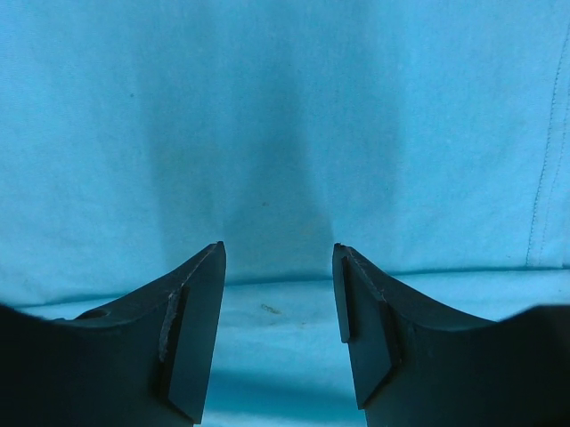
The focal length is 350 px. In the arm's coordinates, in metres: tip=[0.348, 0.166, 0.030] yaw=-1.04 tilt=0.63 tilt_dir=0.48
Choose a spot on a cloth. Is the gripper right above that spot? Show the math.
Cloth: at (394, 129)
Spot straight below the gripper: (279, 242)
Error right in the image ≈ 0.051 m
Error up in the image ≈ 0.053 m
Image right, in the arm's axes = (cos(yaw), sin(yaw)) = (cos(-1.04), sin(-1.04)) = (0.506, -0.862)
Image up, in the arm's axes = (-sin(yaw), cos(yaw)) = (0.862, 0.506)
Move = error right · image right + error up · image up = 0.051 · (0.506, -0.862) + 0.053 · (0.862, 0.506) = (0.071, -0.017) m
Goal = tip + move = (0.348, 0.166) + (0.071, -0.017) = (0.419, 0.149) m
Length of the move = √(0.071² + (-0.017)²) = 0.073 m
Lined up (within 0.02 m)? 0.073 ≥ 0.02, so no
